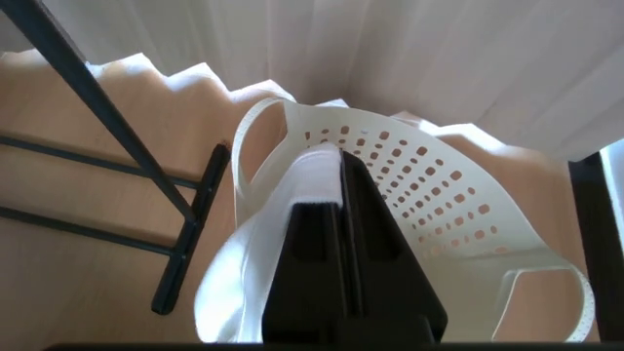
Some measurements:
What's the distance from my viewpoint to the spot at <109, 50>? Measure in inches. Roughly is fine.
Its depth is about 34 inches.
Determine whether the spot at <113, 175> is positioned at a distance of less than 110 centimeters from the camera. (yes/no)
Yes.
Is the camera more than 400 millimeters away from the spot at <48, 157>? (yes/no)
Yes.
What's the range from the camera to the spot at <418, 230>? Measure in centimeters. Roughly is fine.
Looks like 69 centimeters.
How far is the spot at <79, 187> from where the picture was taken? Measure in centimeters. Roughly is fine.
About 76 centimeters from the camera.
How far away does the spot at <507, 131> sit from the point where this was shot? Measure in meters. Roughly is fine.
Estimated at 0.85 meters.
